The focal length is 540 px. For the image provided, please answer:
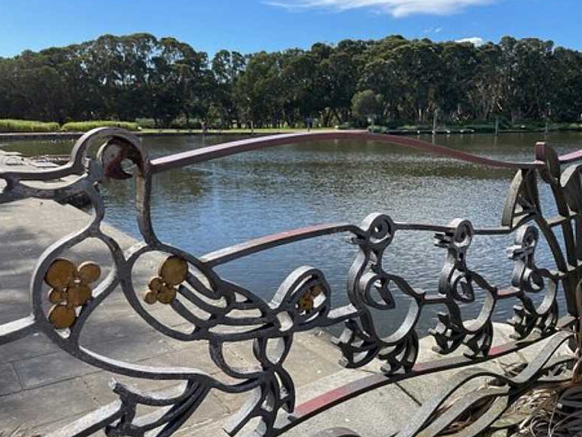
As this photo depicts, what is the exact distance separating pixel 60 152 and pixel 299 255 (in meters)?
20.4

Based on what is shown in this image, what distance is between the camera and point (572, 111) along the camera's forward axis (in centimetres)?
4915

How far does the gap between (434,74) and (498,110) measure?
35.2ft

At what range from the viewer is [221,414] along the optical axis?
82.5 inches

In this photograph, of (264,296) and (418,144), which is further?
(264,296)

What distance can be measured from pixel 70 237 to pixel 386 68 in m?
43.8

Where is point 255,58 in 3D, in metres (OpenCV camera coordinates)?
(-3.12, -14.06, 47.44)

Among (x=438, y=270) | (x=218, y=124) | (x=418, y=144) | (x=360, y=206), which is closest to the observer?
(x=418, y=144)

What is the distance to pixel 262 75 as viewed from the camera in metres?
46.1

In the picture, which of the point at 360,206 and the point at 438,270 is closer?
the point at 438,270

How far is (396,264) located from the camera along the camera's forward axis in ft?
21.1

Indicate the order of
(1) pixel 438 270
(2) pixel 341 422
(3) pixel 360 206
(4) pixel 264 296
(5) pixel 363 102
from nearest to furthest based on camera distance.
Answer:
1. (2) pixel 341 422
2. (4) pixel 264 296
3. (1) pixel 438 270
4. (3) pixel 360 206
5. (5) pixel 363 102

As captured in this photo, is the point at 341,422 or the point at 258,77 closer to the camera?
the point at 341,422

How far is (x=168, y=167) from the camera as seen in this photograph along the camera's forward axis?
0.96m

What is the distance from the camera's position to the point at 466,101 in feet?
157

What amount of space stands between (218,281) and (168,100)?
1848 inches

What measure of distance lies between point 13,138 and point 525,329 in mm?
33367

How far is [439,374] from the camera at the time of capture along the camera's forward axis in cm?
213

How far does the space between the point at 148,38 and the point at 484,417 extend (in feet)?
162

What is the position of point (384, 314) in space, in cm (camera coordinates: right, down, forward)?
(82, 84, 470)

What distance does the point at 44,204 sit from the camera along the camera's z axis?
7105 millimetres

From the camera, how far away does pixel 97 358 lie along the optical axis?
2.99 ft

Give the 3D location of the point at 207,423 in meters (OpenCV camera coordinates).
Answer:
(-0.31, 0.76, 2.00)
